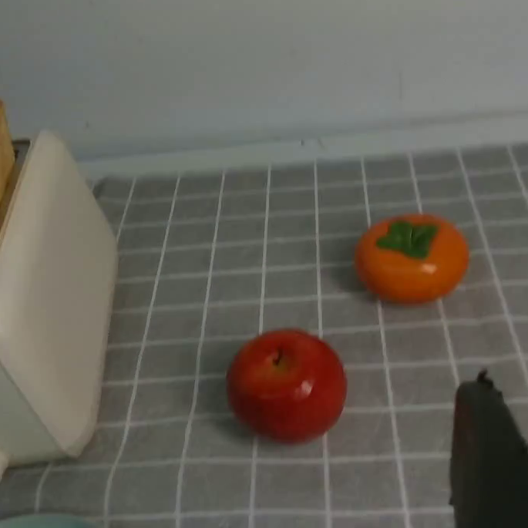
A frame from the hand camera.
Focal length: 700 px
Point to a red apple, then give the depth in centimeters.
[287, 386], 43.6 cm
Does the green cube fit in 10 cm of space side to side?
This image doesn't seem to have a green cube in it.
